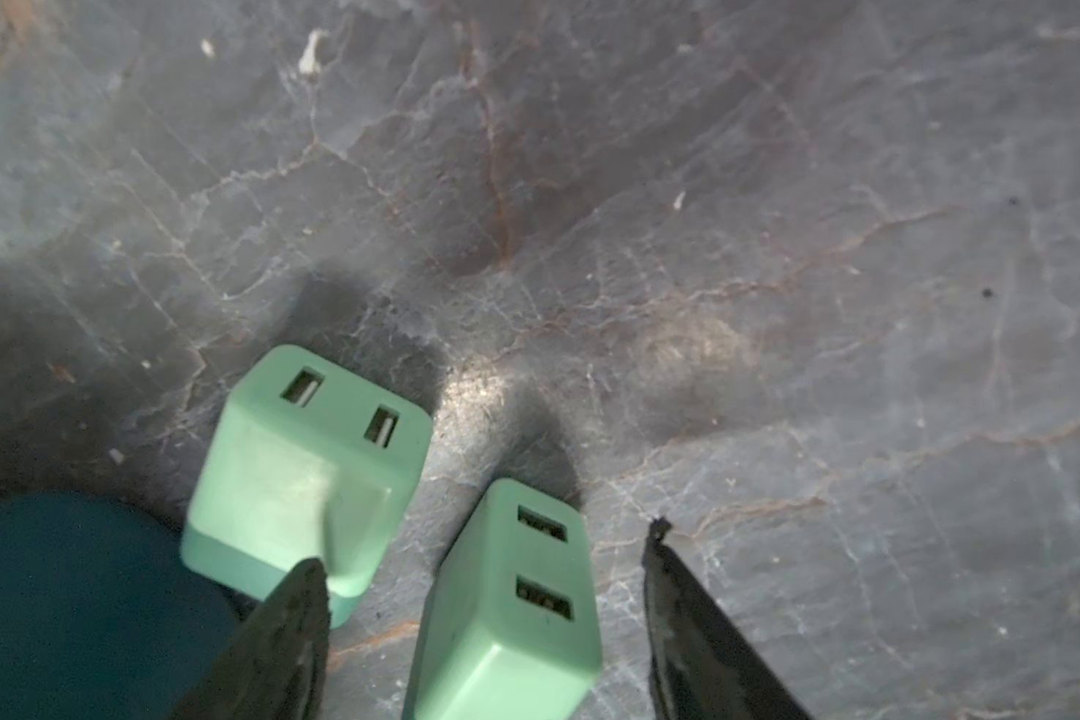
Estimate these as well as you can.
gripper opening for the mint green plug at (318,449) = 1.5 inches.
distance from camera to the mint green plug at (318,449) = 3.6 inches.
